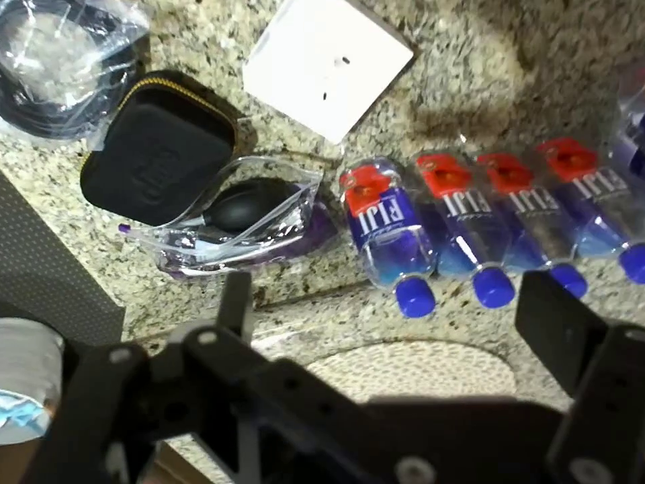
The estimated depth of the counter near column 455, row 60 from the camera is 45.5 centimeters.
The surface at column 236, row 411 and the surface at column 621, row 209 differ in depth, and the closer of them is the surface at column 236, row 411.
The camera depth at the black bulb near column 245, row 207 is 48.2 centimeters.
Compared with the surface at column 310, row 362, the surface at column 450, row 395 is farther from the lens by 9.7 centimeters.
Of the surface at column 347, row 387 and the surface at column 584, row 157, the shallower in depth is the surface at column 584, row 157.
From the viewpoint of this photo, the surface at column 445, row 58 is 45.3 centimeters away.
